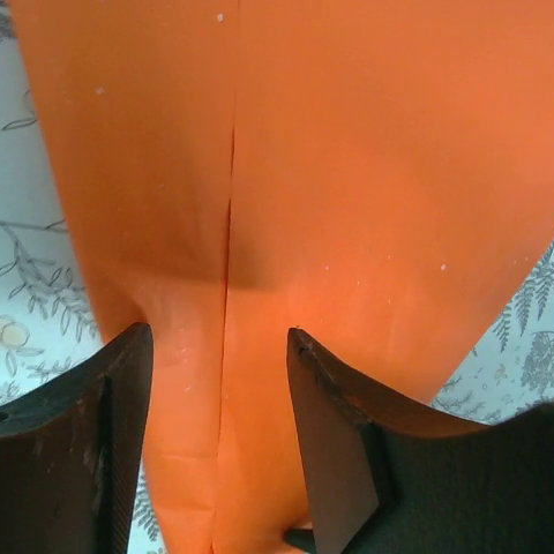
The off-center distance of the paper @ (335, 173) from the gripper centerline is 0.045 meters right.
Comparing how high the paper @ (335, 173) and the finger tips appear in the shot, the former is higher.
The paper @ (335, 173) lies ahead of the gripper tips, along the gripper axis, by 0.063 meters.
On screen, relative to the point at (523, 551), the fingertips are higher.
